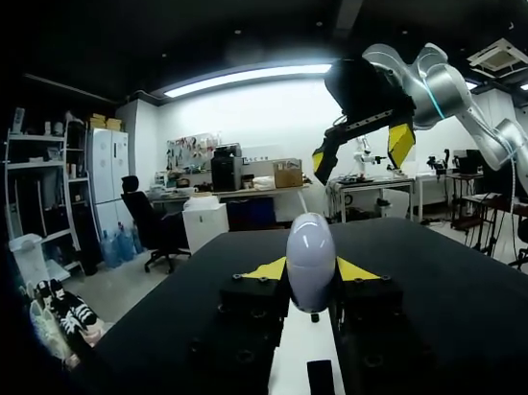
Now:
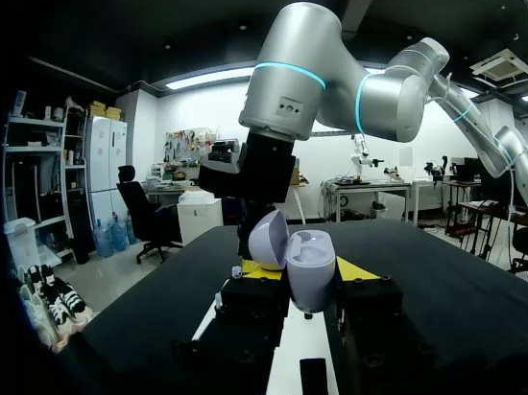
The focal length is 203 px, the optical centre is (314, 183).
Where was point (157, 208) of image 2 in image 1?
[163, 216]
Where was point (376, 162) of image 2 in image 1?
[379, 159]
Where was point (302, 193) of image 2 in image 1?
[307, 193]
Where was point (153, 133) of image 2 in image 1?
[154, 142]
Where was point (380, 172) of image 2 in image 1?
[383, 168]
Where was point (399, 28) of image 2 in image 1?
[394, 23]
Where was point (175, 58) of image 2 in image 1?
[172, 66]
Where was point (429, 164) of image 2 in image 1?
[431, 158]
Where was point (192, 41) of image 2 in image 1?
[188, 48]
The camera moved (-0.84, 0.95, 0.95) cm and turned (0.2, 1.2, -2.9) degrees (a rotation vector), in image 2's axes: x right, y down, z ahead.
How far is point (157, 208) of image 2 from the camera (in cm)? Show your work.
Same point in image 1: (163, 216)
Lens distortion: too large to triangulate
Estimated depth ≈ 252.9 cm
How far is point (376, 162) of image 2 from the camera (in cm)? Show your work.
Same point in image 1: (379, 159)
Lens distortion: small
Corrected for the turn = (379, 159) rotated by (-0.2, -1.2, 2.9) degrees = (375, 163)
Shift in x = 375 - 376 = -1 px, too small to triangulate
Estimated depth ≈ 267.9 cm
